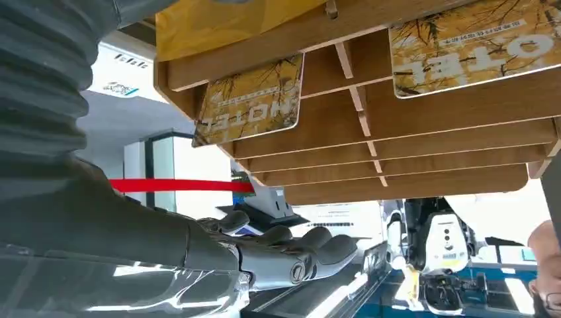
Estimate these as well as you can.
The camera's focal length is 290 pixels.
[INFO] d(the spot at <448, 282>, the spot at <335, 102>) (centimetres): 217
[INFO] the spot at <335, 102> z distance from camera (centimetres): 20
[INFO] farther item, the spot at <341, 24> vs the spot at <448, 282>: spot at <448, 282>
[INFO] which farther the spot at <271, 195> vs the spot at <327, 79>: spot at <271, 195>
